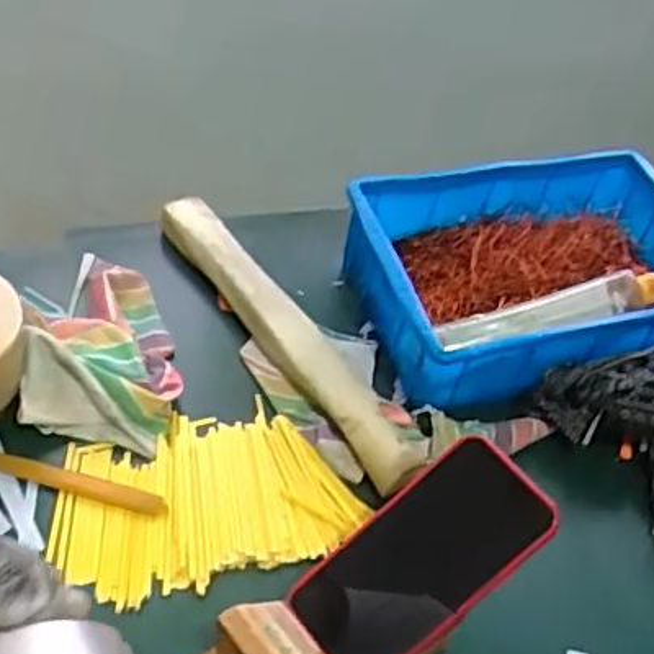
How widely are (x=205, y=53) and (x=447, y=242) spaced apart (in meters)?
0.92

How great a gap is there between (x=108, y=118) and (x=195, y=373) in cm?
99.0

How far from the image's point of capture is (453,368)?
687 mm

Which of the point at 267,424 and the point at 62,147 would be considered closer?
the point at 267,424

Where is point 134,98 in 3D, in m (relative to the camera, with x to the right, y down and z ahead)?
(-0.337, -0.395, 1.613)

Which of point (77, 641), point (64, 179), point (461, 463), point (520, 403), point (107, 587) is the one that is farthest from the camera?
point (64, 179)

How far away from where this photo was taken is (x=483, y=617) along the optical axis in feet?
1.99

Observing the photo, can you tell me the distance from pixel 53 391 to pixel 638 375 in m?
0.43

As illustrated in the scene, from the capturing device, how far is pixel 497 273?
77.2cm

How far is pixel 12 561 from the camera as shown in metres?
0.41

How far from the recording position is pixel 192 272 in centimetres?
79.4

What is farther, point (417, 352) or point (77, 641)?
point (417, 352)

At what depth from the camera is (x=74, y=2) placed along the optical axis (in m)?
1.42

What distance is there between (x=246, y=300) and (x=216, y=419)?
0.363 feet

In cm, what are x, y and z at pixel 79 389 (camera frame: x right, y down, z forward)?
(-18.1, 4.6, 65.3)

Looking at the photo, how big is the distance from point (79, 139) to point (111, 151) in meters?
0.07

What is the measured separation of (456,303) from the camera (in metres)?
0.76

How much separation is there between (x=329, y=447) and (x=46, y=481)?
8.16 inches

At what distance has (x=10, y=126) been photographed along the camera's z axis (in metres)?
1.41

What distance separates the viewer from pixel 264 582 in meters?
0.60

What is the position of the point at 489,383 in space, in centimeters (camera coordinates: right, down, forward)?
(12.4, 4.5, 71.8)

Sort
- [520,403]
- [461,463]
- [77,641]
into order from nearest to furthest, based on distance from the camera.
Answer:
[77,641], [461,463], [520,403]

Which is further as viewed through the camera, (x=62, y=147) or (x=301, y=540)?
(x=62, y=147)
